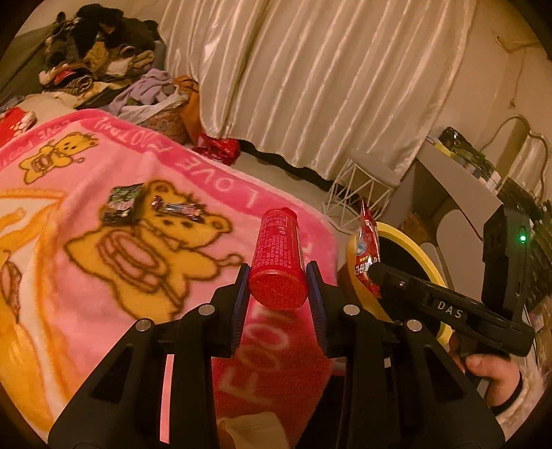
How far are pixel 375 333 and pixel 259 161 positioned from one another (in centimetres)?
159.6

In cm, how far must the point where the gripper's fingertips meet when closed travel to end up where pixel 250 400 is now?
12.5

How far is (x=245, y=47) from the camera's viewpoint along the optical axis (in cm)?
100.1

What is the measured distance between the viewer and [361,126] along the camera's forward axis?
1204 millimetres

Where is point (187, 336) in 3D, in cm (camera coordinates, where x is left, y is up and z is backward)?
(3.1, -4.1, -6.2)

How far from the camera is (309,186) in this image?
5.062 feet

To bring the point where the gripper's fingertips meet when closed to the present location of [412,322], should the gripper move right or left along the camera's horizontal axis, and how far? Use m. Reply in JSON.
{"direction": "right", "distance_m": 0.054}

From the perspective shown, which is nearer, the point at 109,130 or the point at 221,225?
the point at 221,225

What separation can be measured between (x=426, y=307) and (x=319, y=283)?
9.7cm

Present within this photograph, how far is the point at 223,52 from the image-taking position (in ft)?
3.338

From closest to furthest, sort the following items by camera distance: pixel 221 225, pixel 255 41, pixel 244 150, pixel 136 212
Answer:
pixel 136 212, pixel 221 225, pixel 255 41, pixel 244 150

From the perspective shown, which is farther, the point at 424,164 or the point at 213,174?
the point at 424,164

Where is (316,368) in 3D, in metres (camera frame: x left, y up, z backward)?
(-0.044, -0.158, -0.183)

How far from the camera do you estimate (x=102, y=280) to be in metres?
0.159

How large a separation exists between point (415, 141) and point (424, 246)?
2.465ft

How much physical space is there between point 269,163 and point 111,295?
4.991 ft

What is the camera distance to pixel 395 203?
139.7 centimetres

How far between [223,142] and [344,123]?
828 mm

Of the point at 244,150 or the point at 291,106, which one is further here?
the point at 244,150

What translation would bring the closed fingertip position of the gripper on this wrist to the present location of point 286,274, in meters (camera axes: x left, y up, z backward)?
(-0.006, 0.007, 0.027)

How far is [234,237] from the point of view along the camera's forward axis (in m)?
0.285

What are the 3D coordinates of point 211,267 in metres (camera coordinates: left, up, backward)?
(0.075, -0.055, -0.234)

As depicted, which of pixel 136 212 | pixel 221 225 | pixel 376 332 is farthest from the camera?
pixel 221 225

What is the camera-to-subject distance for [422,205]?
1.312m

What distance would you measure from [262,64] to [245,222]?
1.272 m

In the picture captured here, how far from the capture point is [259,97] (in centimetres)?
124.5

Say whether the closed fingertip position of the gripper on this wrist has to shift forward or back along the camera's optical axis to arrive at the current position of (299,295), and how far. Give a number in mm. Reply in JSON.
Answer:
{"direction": "back", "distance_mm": 23}
